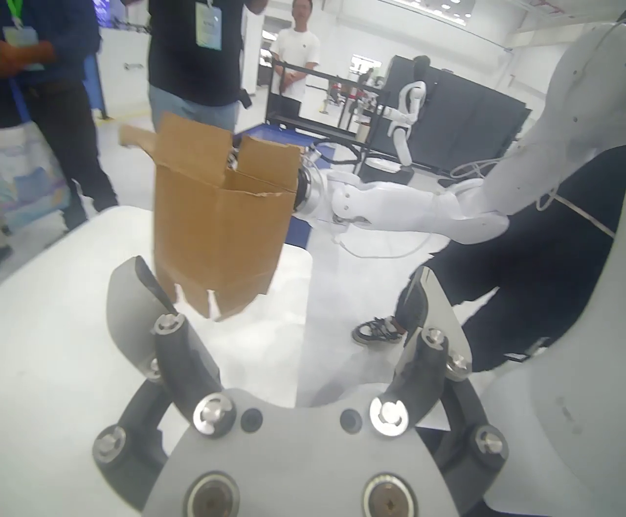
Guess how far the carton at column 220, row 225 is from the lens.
That's 165 mm.

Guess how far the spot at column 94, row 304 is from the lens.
That's 423 mm.

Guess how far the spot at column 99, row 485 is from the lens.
That's 246 mm.

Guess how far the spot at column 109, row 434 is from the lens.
That's 61 mm.

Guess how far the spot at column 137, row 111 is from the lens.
That's 3378 mm.

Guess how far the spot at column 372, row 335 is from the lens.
That's 1269 mm.

